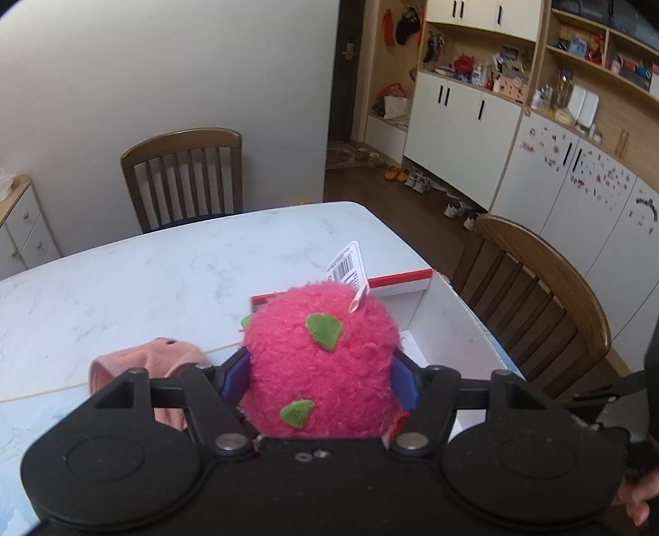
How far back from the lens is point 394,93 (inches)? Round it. 96 inches
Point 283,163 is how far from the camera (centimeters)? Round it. 122 centimeters
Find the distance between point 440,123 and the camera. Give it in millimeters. 1930 millimeters
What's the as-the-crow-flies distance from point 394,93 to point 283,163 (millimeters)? 1944 millimeters
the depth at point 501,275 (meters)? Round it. 1.55 meters
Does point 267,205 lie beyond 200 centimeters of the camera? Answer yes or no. no
